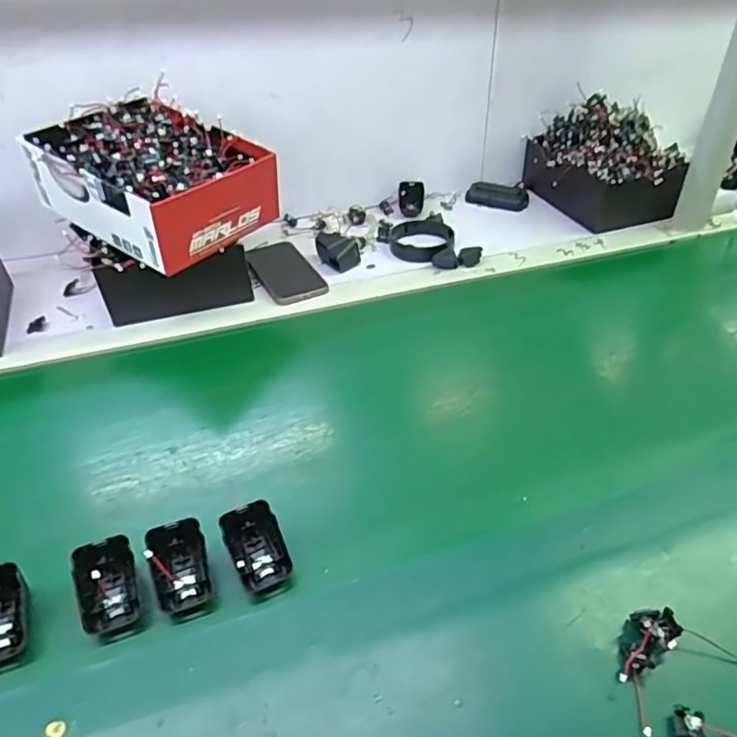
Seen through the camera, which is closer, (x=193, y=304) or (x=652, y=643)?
(x=652, y=643)

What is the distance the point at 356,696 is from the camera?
0.42 metres

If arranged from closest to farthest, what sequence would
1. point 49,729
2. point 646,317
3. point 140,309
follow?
point 49,729 < point 140,309 < point 646,317

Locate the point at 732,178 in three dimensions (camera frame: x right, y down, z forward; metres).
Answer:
(0.633, -0.329, 0.990)

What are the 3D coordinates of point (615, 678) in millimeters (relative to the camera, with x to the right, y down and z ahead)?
(179, 224, 406)

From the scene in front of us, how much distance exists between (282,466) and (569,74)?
84.3 centimetres

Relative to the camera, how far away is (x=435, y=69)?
37.63 inches

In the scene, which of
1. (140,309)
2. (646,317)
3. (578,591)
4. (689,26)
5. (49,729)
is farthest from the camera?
(646,317)

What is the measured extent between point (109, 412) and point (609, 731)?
2.371ft

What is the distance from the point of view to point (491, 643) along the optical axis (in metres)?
0.44

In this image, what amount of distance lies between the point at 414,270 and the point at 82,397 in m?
0.49

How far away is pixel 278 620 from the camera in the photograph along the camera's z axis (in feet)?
1.51

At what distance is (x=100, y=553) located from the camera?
1.572 feet

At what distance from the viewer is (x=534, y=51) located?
0.97 m

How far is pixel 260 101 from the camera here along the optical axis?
35.06 inches

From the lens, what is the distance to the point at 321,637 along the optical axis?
44.7cm

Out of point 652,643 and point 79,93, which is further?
point 79,93

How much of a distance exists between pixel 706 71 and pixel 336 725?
99.1cm

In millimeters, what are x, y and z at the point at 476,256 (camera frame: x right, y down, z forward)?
(159, -165, 858)

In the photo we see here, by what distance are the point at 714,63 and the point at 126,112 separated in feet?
2.71

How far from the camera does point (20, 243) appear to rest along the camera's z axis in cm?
88.1

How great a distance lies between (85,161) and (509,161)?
28.01 inches

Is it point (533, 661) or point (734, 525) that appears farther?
point (734, 525)
